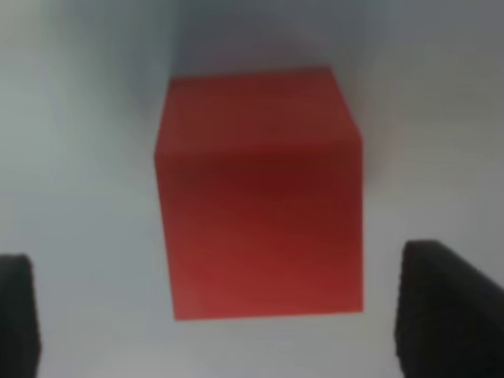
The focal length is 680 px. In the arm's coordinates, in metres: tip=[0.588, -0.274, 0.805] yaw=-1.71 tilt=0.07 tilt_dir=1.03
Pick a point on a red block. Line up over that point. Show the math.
Red block: at (260, 196)
Going straight down, the gripper lands at: (210, 237)
Offset right in the image ≈ 0.009 m
Offset up in the image ≈ 0.009 m
Image right, in the arm's axes = (cos(yaw), sin(yaw)) = (cos(-1.71), sin(-1.71)) = (-0.139, -0.990)
Image up, in the arm's axes = (-sin(yaw), cos(yaw)) = (0.990, -0.139)
Move = offset right × image right + offset up × image up = 0.009 × (-0.139, -0.990) + 0.009 × (0.990, -0.139) = (0.008, -0.010) m
Target = tip + move = (0.588, -0.274) + (0.008, -0.010) = (0.596, -0.284) m
Length of the move = √(0.008² + (-0.010)²) = 0.013 m
Already lined up (within 0.02 m)? 0.013 < 0.02, so yes
